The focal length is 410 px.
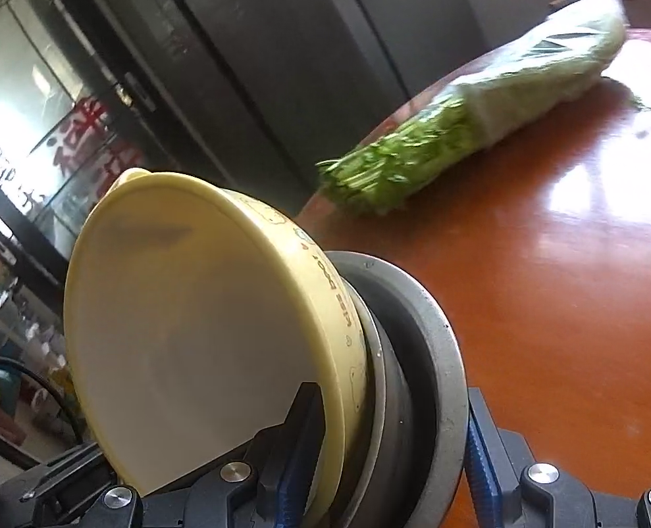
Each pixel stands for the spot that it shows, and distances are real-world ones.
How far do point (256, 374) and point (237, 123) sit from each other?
4.288 feet

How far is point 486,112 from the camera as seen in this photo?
0.329 metres

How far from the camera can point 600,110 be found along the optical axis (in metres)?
0.331

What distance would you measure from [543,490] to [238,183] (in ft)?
5.568

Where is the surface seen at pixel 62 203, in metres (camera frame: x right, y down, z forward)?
(-1.000, -0.237, 1.285)

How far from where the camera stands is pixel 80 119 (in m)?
1.268

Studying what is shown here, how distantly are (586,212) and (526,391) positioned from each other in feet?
0.498

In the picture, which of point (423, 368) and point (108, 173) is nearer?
point (423, 368)

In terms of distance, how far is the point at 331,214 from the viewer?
44.0cm

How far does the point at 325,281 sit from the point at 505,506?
6.3 centimetres

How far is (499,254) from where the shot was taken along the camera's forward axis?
0.910ft

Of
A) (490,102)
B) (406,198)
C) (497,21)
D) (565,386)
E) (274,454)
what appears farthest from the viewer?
(497,21)

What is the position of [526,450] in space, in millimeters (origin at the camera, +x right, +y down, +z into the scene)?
(45, 43, 77)

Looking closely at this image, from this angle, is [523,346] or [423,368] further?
[523,346]

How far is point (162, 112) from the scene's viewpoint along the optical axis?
147.4 centimetres

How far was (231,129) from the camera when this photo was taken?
136.0cm

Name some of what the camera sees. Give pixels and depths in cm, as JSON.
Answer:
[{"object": "yellow bowl", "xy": [185, 326], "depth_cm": 14.6}, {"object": "grey plate", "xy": [441, 365], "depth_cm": 10.8}]

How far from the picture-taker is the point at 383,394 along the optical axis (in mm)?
96
